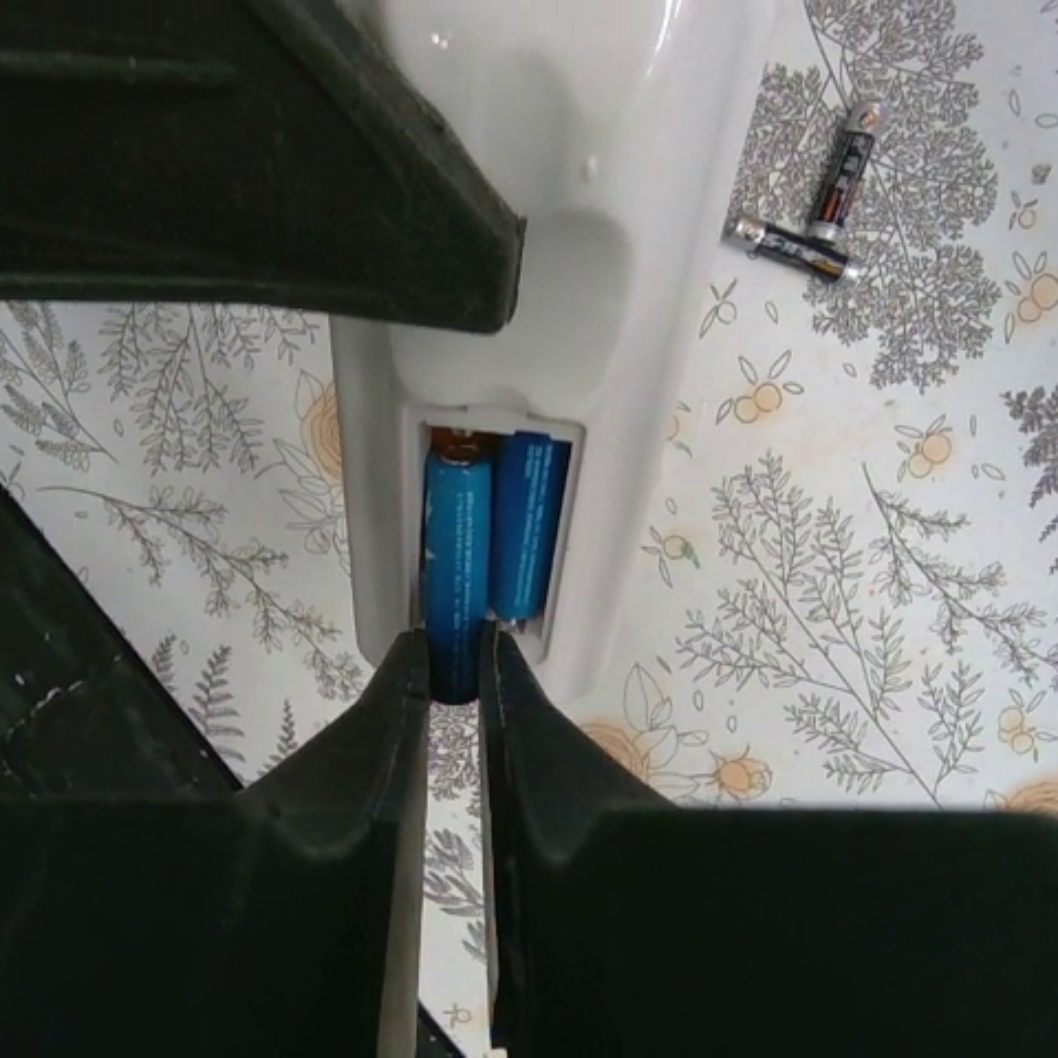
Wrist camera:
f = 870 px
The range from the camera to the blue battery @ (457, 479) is 12.7 cm.
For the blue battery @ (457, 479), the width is 1.0 cm.
